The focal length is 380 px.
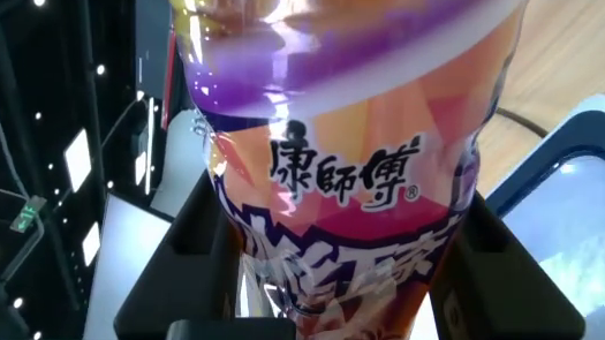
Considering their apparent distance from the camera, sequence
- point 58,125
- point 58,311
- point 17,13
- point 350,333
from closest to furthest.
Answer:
point 350,333
point 17,13
point 58,125
point 58,311

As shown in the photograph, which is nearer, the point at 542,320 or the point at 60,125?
the point at 542,320

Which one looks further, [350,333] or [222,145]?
[350,333]

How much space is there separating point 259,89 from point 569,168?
147 millimetres

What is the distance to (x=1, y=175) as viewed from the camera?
10.415 ft

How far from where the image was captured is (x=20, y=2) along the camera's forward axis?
114.22 inches

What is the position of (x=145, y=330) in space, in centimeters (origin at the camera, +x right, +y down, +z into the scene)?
(-2.8, 2.8, 6.7)

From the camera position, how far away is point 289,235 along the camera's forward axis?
76 millimetres

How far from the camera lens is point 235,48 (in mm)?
60

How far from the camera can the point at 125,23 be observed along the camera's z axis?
420.5 centimetres

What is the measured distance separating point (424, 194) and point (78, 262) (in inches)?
209.09

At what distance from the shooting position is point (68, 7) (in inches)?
132.11

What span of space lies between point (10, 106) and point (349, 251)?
3.894 meters

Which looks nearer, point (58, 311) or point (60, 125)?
point (60, 125)

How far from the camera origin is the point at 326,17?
0.054 m

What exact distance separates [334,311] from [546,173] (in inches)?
4.93

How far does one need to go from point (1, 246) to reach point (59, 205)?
67.9 cm

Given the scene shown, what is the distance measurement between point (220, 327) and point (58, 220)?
4.728m

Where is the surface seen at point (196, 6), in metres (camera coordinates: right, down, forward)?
(-0.017, -0.026, 0.060)

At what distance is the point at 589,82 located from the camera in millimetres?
239

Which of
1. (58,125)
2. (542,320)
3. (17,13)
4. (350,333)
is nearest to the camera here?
(542,320)

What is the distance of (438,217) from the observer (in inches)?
2.99

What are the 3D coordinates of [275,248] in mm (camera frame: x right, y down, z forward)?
(-6, 16, 80)
